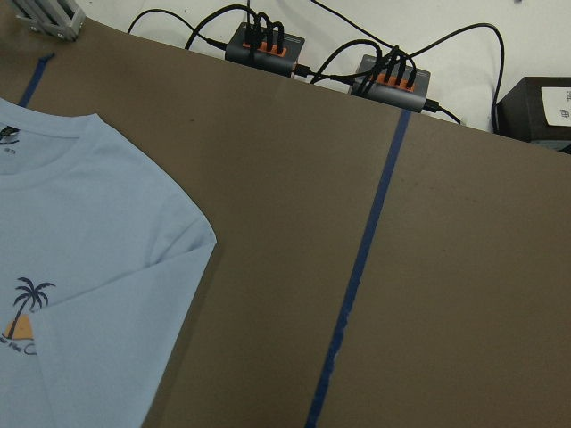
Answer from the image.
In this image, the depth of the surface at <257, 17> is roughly 20.2in.
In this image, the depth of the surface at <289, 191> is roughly 16.8in.
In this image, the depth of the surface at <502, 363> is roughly 15.1in.
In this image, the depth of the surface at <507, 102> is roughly 20.6in.
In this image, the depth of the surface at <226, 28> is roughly 22.6in.
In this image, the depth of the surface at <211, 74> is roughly 18.0in.
